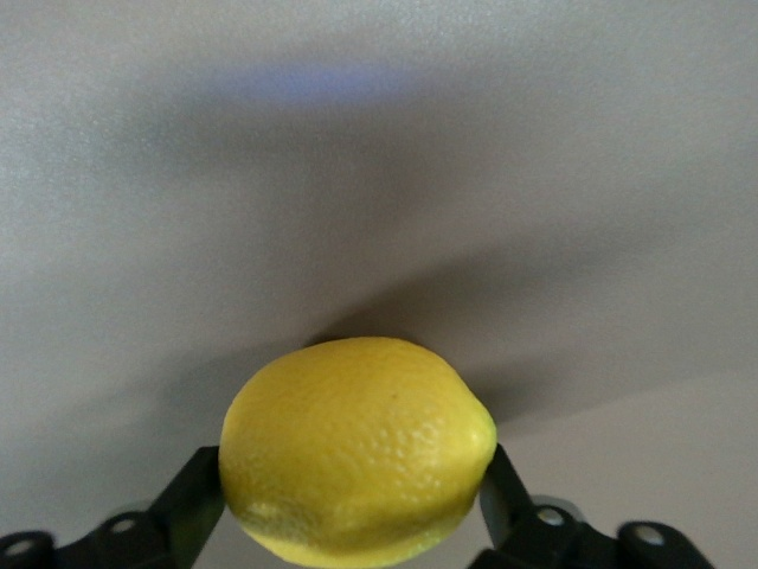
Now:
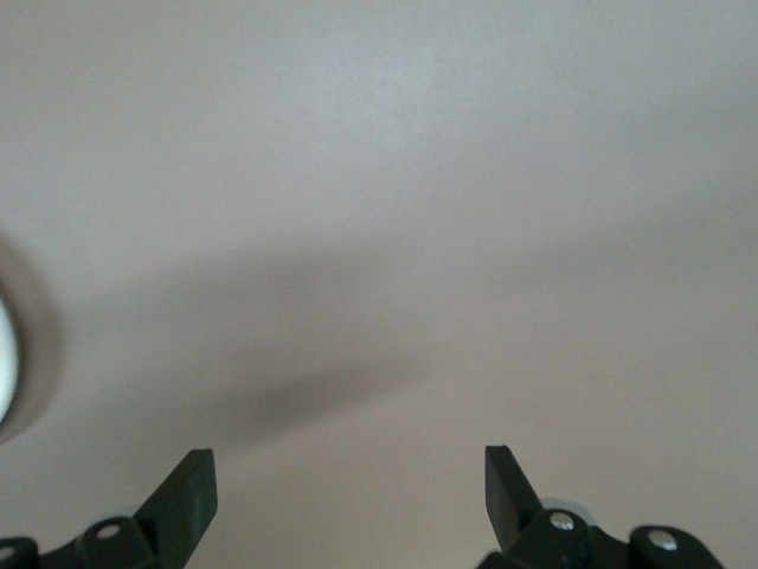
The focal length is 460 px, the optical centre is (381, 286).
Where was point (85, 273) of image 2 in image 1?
out of view
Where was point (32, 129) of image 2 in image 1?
out of view
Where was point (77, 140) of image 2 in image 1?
out of view
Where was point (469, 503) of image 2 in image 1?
out of view
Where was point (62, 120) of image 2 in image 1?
out of view
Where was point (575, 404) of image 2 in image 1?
out of view
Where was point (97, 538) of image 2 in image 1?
on the gripper
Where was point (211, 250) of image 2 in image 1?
[29, 364]
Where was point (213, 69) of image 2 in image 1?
out of view
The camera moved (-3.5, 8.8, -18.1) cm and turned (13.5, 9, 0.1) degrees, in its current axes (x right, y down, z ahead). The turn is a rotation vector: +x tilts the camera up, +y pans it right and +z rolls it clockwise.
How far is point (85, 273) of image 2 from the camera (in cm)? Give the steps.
Same point in image 1: out of view, so can't triangulate
Depth by eye: about 30.7 cm
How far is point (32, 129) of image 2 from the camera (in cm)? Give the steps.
Same point in image 1: out of view, so can't triangulate
Depth by eye: about 28.3 cm
